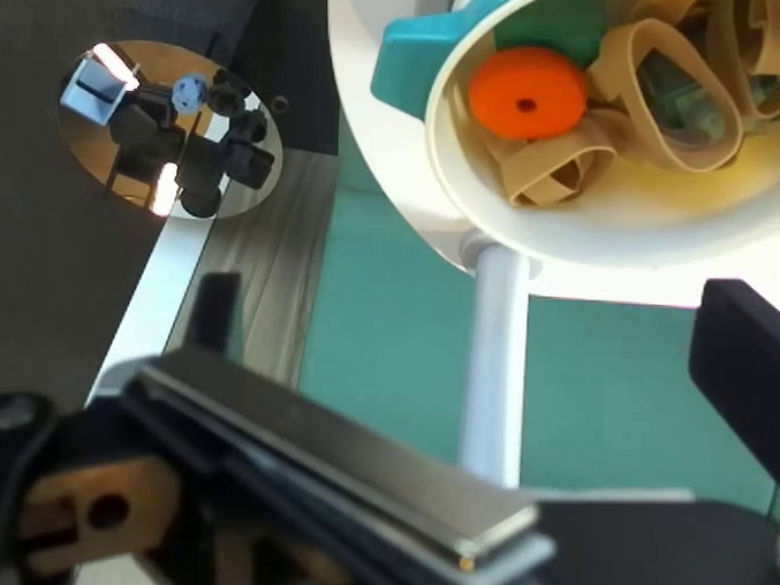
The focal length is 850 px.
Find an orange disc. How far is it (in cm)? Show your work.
Location: (529, 92)
Endpoints: (466, 93), (587, 93)
Span in the image = 587 - 466 = 121 px
Real span ≈ 3.7 cm
Distance from the camera = focal length * real span / span in the image = 850 * 3.7 / 121 = 26.0 cm
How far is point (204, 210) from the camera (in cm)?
170.2
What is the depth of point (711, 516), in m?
0.09
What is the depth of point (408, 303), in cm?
142.1
